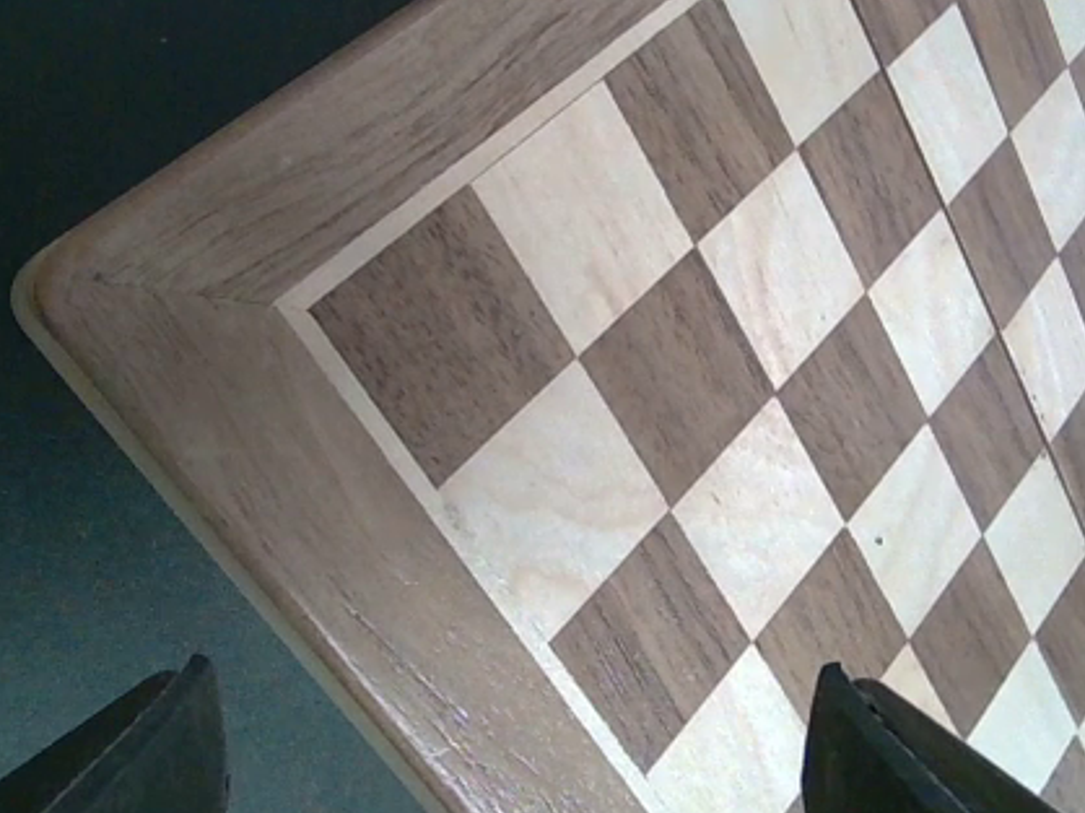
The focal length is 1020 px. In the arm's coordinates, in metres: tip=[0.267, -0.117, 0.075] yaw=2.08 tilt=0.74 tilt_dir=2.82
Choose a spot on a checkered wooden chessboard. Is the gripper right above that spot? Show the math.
Checkered wooden chessboard: at (857, 338)
Where the gripper would land: (331, 639)
Gap right in the picture ≈ 0.101 m
Gap up in the picture ≈ 0.042 m
Picture right, in the arm's axes = (cos(yaw), sin(yaw)) = (cos(2.08), sin(2.08)) = (-0.487, 0.873)
Picture up, in the arm's axes = (-sin(yaw), cos(yaw)) = (-0.873, -0.487)
Move = gap right * picture right + gap up * picture up = 0.101 * (-0.487, 0.873) + 0.042 * (-0.873, -0.487) = (-0.086, 0.068) m
New position = tip + move = (0.267, -0.117) + (-0.086, 0.068) = (0.181, -0.049) m
Length of the move = sqrt((-0.086)^2 + 0.068^2) = 0.110 m
Lined up (within 0.02 m)? 0.110 >= 0.02, so no
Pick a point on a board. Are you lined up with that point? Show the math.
Board: at (782, 279)
Where the gripper would land: (331, 639)
Gap right in the picture ≈ 0.082 m
Gap up in the picture ≈ 0.052 m
Picture right, in the arm's axes = (cos(yaw), sin(yaw)) = (cos(2.08), sin(2.08)) = (-0.487, 0.873)
Picture up, in the arm's axes = (-sin(yaw), cos(yaw)) = (-0.873, -0.487)
Move = gap right * picture right + gap up * picture up = 0.082 * (-0.487, 0.873) + 0.052 * (-0.873, -0.487) = (-0.085, 0.046) m
New position = tip + move = (0.267, -0.117) + (-0.085, 0.046) = (0.182, -0.071) m
Length of the move = sqrt((-0.085)^2 + 0.046^2) = 0.097 m
Lined up (within 0.02 m)? 0.097 >= 0.02, so no
